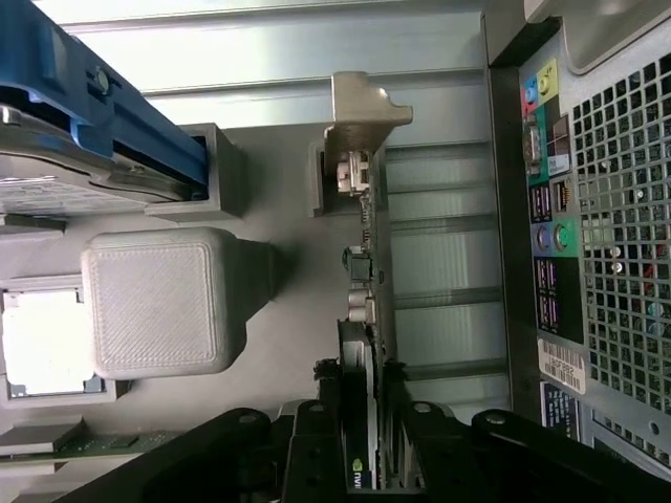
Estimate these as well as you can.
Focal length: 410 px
What's the as-the-crow-flies distance from the gpu seen at (x=367, y=262) to point (x=532, y=468)? Round it. 8 cm
Am I right that the gpu seen at (x=367, y=262) is closer to the camera than point (x=49, y=339), or not? Yes or no? yes
Which is the far one, point (x=184, y=99) or point (x=628, y=301)? point (x=184, y=99)
At what distance from the camera does point (x=654, y=427) appear? Round it. 14 cm
Can you tell how far point (x=532, y=468) is from the camera? Round it. 9 cm
How far do you reckon point (x=184, y=99) is from point (x=439, y=281)? Round it. 17 cm
How far is point (x=654, y=427) away from point (x=628, y=301)? Round it. 4 cm
